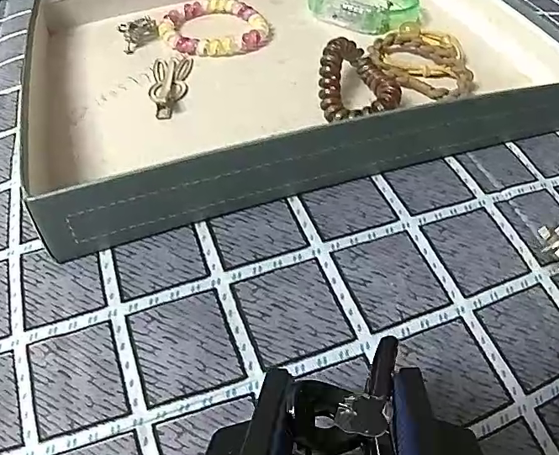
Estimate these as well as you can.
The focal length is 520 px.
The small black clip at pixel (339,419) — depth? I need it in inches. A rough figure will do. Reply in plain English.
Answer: The depth of the small black clip at pixel (339,419) is 4 in.
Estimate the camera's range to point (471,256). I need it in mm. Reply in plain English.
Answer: The distance from the camera to point (471,256) is 193 mm.
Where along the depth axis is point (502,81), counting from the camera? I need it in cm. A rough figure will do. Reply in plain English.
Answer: The range from the camera to point (502,81) is 28 cm.
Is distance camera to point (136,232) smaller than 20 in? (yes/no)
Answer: Yes.
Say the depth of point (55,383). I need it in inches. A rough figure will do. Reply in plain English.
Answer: Seen from the camera, point (55,383) lies at a depth of 6 in.
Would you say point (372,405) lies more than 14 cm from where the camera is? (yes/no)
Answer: No.
